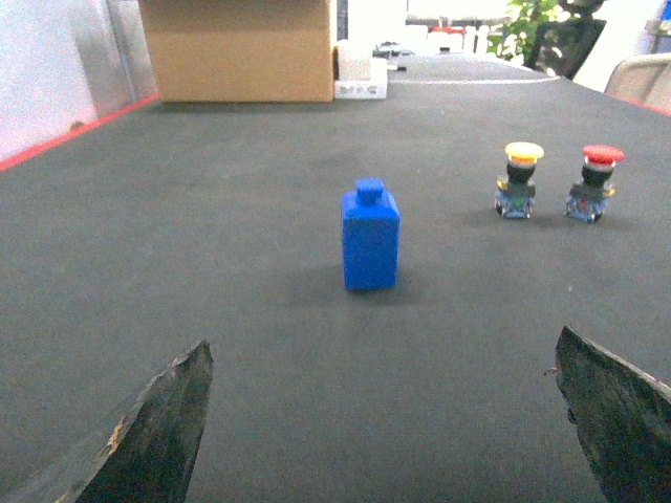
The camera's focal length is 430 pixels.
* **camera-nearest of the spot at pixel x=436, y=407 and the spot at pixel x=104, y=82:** the spot at pixel x=436, y=407
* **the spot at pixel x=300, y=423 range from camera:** 26.5 centimeters
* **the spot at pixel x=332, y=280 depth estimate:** 39.1 centimeters
